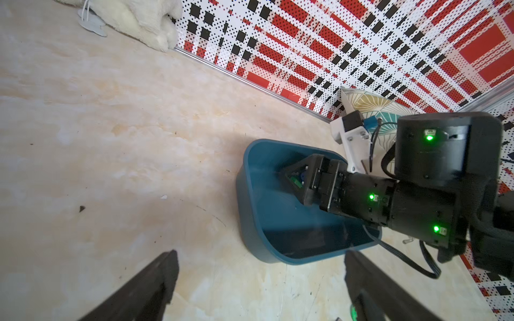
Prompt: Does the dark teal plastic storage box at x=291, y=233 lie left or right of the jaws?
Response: Easy: right.

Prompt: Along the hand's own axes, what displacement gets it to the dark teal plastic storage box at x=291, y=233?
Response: Move the gripper 5.2 cm to the right, 14.3 cm down and 14.5 cm forward.

